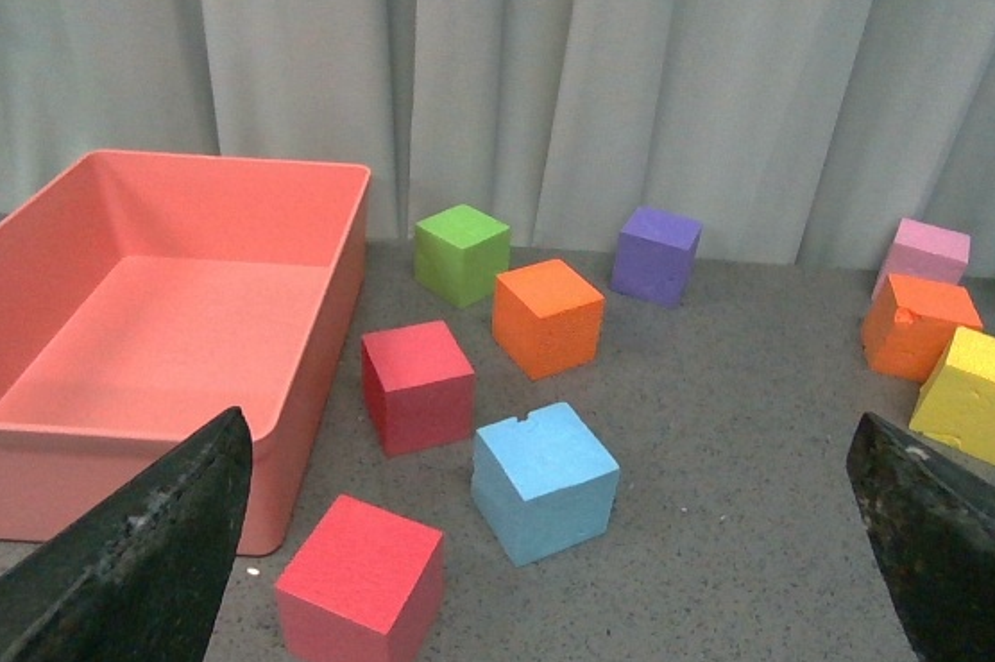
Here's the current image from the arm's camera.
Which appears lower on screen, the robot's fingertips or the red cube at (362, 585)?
the red cube at (362, 585)
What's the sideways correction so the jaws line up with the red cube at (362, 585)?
left: 6.3 cm
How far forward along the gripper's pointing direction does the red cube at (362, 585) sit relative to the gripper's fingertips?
about 14.0 cm
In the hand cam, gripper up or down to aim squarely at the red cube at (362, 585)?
down
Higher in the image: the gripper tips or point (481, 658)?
the gripper tips
